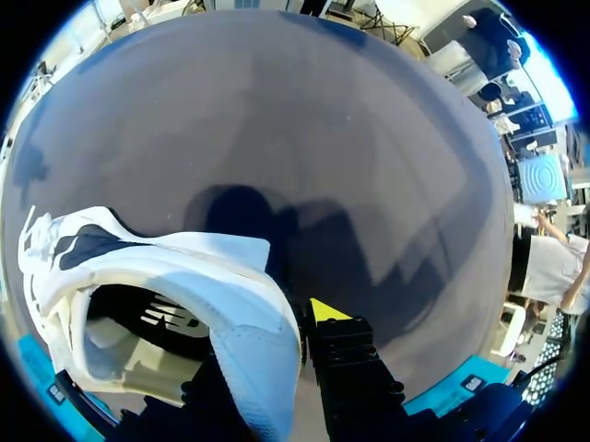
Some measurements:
How much larger is the depth of the spot at [439, 203] than that of the spot at [318, 173]?
A: 3.2 centimeters B: 1.5 centimeters
A
What's farther from the viewpoint: the spot at [447, 207] or the spot at [287, 194]?
A: the spot at [287, 194] B: the spot at [447, 207]
B
Need depth of the spot at [274, 218] from the camera.
A: 15.1 centimeters B: 31.8 centimeters
A
Give an estimate of the distance between the spot at [447, 207] and the spot at [287, 194].
A: 45.1 centimeters B: 21.0 centimeters
B
distance from camera to the spot at [262, 213]?
A: 14.9 centimeters B: 23.0 centimeters C: 9.7 centimeters D: 6.3 centimeters
A
What distance is the spot at [341, 165] from the camera at?
A: 16.4 centimeters B: 92.7 centimeters C: 52.1 centimeters D: 29.3 centimeters
A
